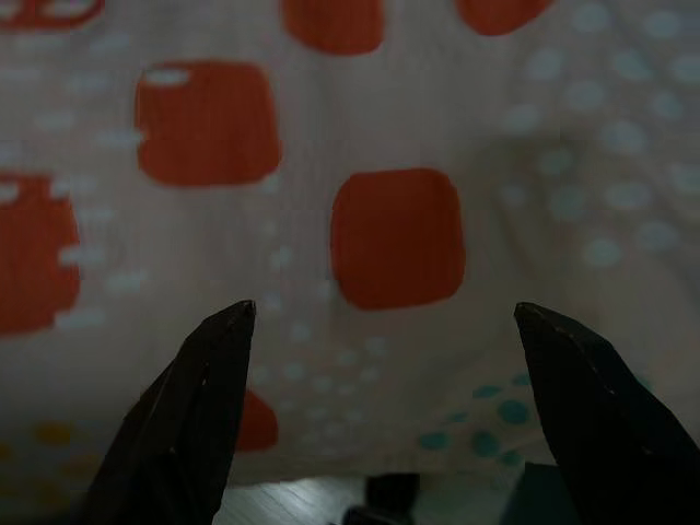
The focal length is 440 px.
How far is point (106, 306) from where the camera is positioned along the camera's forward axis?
0.166m

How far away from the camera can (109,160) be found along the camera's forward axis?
16.5cm

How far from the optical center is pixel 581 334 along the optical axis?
8.7cm

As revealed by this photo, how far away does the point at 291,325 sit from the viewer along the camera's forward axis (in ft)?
0.593

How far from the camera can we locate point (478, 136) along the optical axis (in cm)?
17.2

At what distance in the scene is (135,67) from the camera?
0.550ft

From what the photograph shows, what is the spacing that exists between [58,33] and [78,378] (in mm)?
132

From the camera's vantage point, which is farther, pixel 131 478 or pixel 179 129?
pixel 179 129

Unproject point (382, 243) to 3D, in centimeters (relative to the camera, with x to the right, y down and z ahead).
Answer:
(1.3, -0.6, 17.6)

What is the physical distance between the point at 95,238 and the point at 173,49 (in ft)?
0.255

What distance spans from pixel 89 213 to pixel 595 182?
189 mm

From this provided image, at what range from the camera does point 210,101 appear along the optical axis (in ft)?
0.556

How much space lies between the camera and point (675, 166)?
161 mm

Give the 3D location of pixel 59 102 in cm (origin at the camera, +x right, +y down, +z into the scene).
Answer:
(-10.9, -5.8, 16.5)

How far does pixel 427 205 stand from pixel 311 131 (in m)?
0.054

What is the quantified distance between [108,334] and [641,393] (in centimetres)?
16.9

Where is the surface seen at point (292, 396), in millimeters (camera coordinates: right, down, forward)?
(-25, 61, 193)

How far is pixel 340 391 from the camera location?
195mm

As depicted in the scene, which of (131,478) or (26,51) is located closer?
(131,478)

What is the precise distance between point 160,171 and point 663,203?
0.611ft

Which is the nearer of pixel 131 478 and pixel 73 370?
pixel 131 478
